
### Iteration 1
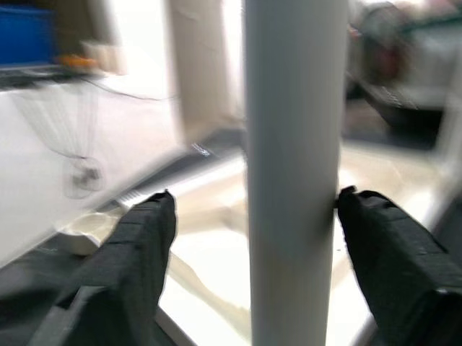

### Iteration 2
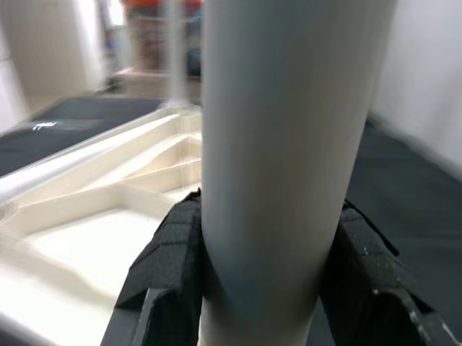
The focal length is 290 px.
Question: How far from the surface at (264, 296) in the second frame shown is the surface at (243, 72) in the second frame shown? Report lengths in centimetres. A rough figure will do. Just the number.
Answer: 5

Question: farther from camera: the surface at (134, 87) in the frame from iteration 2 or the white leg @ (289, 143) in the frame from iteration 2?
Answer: surface at (134, 87) in the frame from iteration 2

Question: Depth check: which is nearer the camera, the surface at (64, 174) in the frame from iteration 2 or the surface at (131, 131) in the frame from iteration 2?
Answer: surface at (64, 174) in the frame from iteration 2

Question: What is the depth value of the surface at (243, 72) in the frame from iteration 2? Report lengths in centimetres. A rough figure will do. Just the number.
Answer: 5

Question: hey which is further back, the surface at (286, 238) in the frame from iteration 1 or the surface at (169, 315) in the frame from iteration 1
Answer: surface at (169, 315) in the frame from iteration 1

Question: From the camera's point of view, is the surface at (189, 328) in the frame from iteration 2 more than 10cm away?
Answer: no

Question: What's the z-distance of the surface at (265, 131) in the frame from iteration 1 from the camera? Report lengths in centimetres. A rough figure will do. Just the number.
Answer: 9

